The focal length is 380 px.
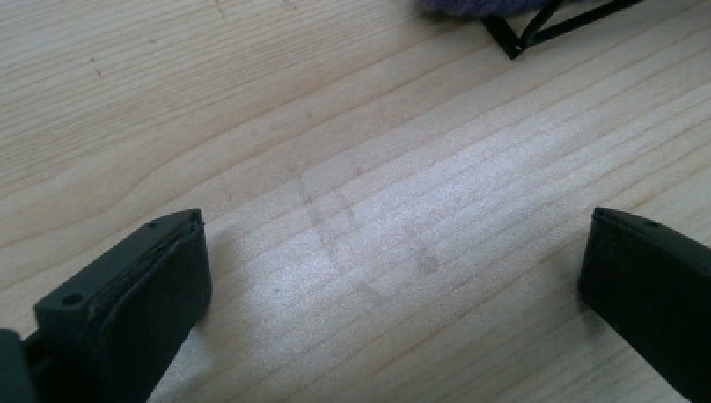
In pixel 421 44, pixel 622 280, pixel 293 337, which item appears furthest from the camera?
pixel 421 44

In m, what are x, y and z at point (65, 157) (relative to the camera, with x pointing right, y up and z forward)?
(-0.086, 0.013, 0.113)

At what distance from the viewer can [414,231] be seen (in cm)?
10.7

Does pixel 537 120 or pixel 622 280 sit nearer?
pixel 622 280

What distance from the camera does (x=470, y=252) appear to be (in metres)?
0.105

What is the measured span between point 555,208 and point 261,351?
0.090m

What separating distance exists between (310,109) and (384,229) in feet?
0.142

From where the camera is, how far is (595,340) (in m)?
0.099

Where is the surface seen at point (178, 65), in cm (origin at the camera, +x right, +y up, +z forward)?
(-5.7, 4.4, 12.2)

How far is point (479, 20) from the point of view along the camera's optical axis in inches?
4.99

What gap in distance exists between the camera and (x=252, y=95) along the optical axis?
11.9 centimetres

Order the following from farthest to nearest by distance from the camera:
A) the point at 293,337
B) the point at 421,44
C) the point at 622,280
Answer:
the point at 421,44, the point at 293,337, the point at 622,280

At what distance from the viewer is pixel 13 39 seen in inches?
4.92

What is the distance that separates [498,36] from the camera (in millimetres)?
122

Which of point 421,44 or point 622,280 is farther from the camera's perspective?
point 421,44

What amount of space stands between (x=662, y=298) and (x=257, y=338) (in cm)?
8.7

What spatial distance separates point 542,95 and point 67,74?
151 millimetres

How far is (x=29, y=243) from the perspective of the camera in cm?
10.5

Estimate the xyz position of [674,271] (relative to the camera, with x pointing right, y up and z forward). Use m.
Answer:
(0.052, -0.011, 0.062)

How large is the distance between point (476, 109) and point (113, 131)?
111 millimetres

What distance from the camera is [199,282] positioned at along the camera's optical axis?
3.30 inches

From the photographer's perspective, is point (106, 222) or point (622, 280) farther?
point (106, 222)

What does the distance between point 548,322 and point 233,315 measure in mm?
83
